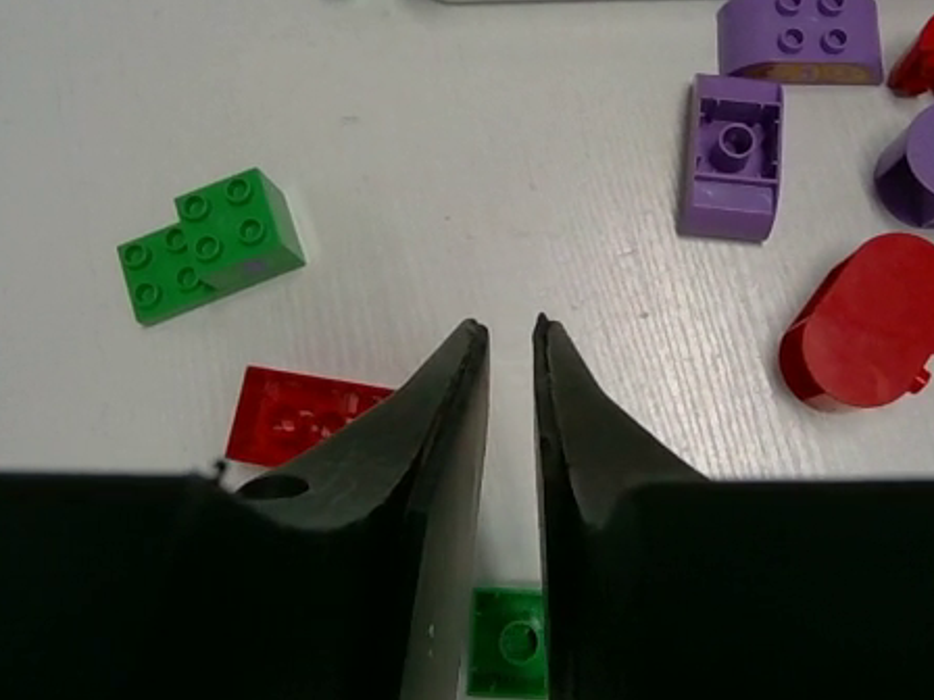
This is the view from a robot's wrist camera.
Cutting away the image from the bottom up, is the green two-by-two brick @ (232, 238) gone before the small green brick @ (509, 655)?
1. no
2. yes
Answer: 1
Suppose each object is pasted where the other one was. Is the small green brick @ (509, 655) now to the left or right of the green two-by-two brick @ (232, 238)?
1. right
2. left
Answer: 2
If I drag the green two-by-two brick @ (232, 238) straight away from the small green brick @ (509, 655), which way does it move in the image, left or right?
1. right
2. left
Answer: 2
